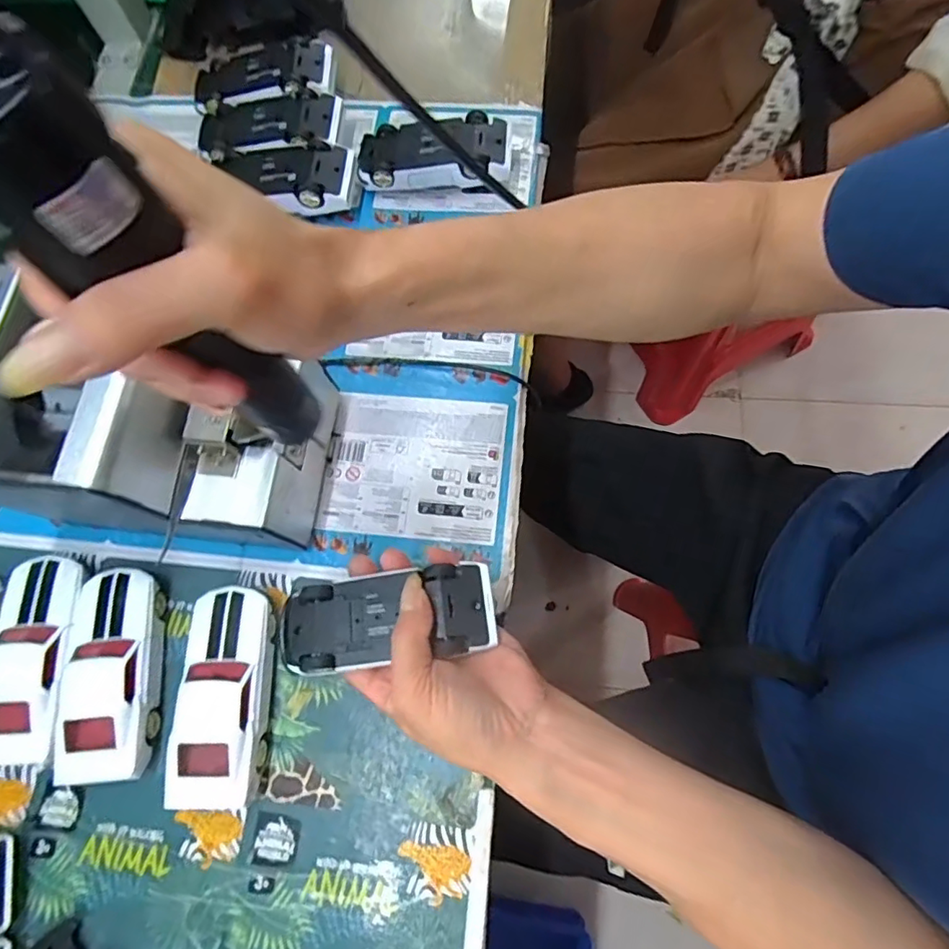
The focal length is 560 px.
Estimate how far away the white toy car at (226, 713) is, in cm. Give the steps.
Endpoints: (240, 587), (206, 810)
True size ≈ 14.5 cm
Size in the image = √((240 − 206)² + (810 − 587)²) = 226 px
Distance = focal length × true size / size in the image = 560 × 14.5 / 226 = 35.9 cm
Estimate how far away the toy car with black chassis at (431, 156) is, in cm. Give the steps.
Endpoints: (358, 156), (506, 147)
True size ≈ 12.5 cm
Size in the image = √((506 − 358)² + (156 − 147)²) = 148 px
Distance = focal length × true size / size in the image = 560 × 12.5 / 148 = 47.3 cm
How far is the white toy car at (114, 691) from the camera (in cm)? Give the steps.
Endpoints: (117, 567), (103, 783)
True size ≈ 14.2 cm
Size in the image = √((117 − 103)² + (783 − 567)²) = 216 px
Distance = focal length × true size / size in the image = 560 × 14.2 / 216 = 36.8 cm
